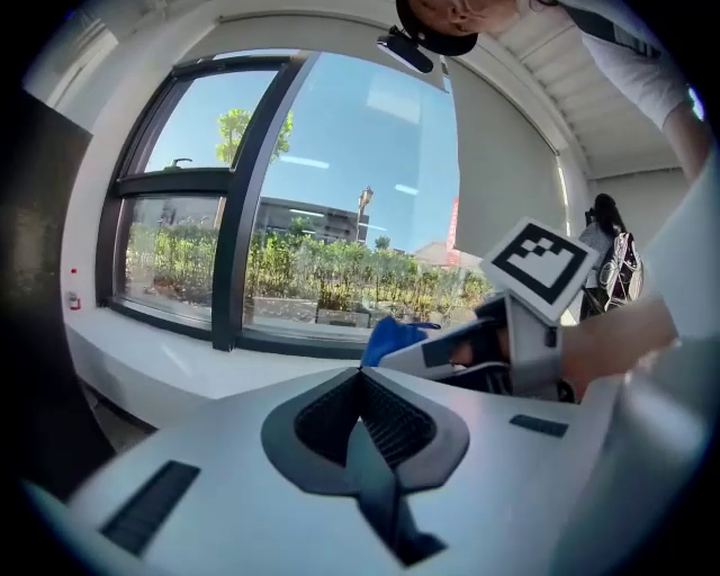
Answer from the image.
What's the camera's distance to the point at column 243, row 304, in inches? 25.0 inches
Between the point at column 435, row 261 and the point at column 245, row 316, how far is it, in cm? 94.3 centimetres
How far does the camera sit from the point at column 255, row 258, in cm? 64.8 centimetres
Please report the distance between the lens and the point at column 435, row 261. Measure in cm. 82.8 centimetres
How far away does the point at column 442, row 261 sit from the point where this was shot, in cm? 83.7 centimetres
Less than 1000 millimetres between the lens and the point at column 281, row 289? yes
